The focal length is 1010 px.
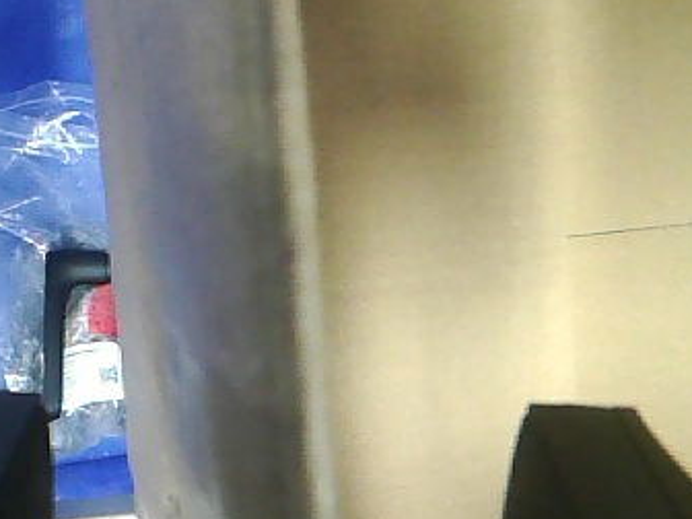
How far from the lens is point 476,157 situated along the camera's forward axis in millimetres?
325

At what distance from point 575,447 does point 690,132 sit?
26.4 centimetres

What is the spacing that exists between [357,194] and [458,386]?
0.229 feet

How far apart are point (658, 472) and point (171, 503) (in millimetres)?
48

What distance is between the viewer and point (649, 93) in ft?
1.116

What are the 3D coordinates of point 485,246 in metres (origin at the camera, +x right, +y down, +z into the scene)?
(0.044, -0.004, 0.327)

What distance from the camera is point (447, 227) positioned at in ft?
1.061

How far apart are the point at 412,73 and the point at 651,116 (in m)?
0.084

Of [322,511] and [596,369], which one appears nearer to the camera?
[322,511]

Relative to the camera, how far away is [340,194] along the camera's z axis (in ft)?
1.027

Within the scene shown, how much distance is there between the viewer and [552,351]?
337 mm

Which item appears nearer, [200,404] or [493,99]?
[200,404]

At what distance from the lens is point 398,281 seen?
320 mm

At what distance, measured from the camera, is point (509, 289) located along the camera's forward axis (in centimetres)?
33.1

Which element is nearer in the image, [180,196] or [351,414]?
[180,196]

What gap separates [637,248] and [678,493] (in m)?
0.255

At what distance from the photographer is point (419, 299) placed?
0.322 metres

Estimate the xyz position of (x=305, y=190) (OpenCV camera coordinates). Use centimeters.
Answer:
(-0.3, -0.5, 7.4)

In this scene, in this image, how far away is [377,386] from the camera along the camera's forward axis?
0.319 metres

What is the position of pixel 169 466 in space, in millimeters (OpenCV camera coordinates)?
(-18, 21, 104)

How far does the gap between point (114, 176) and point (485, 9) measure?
0.220 m
